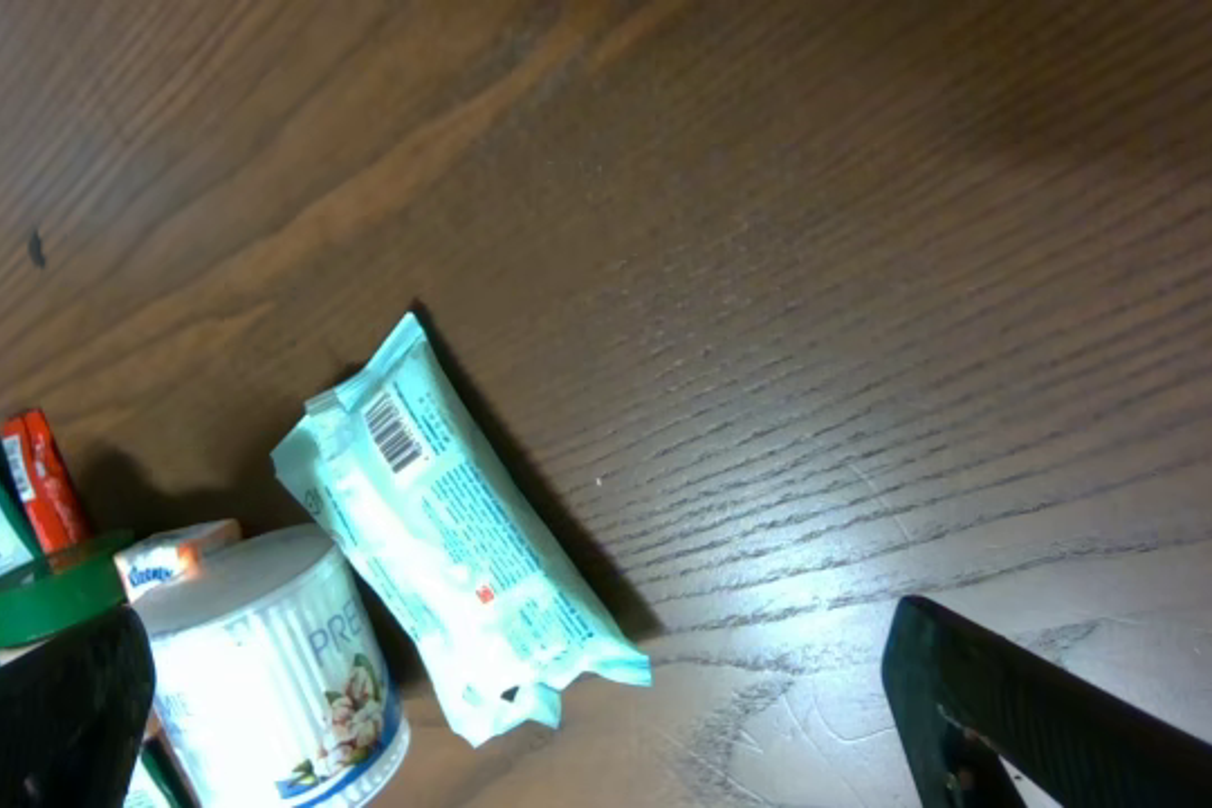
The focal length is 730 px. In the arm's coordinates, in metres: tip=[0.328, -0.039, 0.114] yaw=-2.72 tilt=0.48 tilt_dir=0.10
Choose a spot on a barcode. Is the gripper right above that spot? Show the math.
Barcode: pixel (400, 447)
Where the gripper would land: (705, 414)
Error right in the image ≈ -0.091 m
Error up in the image ≈ -0.019 m
Image right, in the arm's axes = (cos(yaw), sin(yaw)) = (cos(-2.72), sin(-2.72)) = (-0.912, -0.409)
Image up, in the arm's axes = (-sin(yaw), cos(yaw)) = (0.409, -0.912)
Move = error right × image right + error up × image up = -0.091 × (-0.912, -0.409) + (-0.019) × (0.409, -0.912) = (0.075, 0.055) m
Target = tip + move = (0.328, -0.039) + (0.075, 0.055) = (0.403, 0.016) m
Length of the move = √(0.075² + 0.055²) = 0.093 m
Lined up (within 0.02 m)? 0.093 ≥ 0.02, so no
